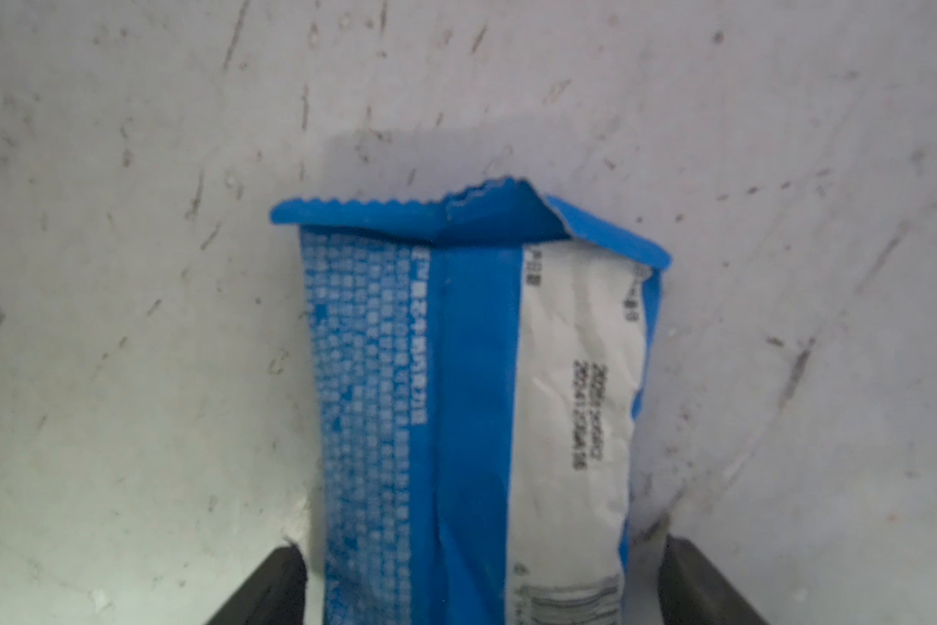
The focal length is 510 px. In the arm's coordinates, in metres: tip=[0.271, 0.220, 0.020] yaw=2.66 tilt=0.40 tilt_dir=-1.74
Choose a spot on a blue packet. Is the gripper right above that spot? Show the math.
Blue packet: pixel (481, 301)
Spot straight below the gripper: (469, 568)
Error right in the picture ~ 0.004 m
Error up in the picture ~ 0.048 m
Picture right, in the arm's axes = (cos(yaw), sin(yaw)) = (cos(2.66), sin(2.66)) = (-0.886, 0.463)
Picture up, in the arm's axes = (-sin(yaw), cos(yaw)) = (-0.463, -0.886)
Move = error right * picture right + error up * picture up = 0.004 * (-0.886, 0.463) + 0.048 * (-0.463, -0.886) = (-0.026, -0.041) m
New position = tip + move = (0.271, 0.220) + (-0.026, -0.041) = (0.245, 0.179) m
Distance to move = sqrt((-0.026)**2 + (-0.041)**2) = 0.049 m
Lined up (within 0.02 m)? 0.049 >= 0.02, so no
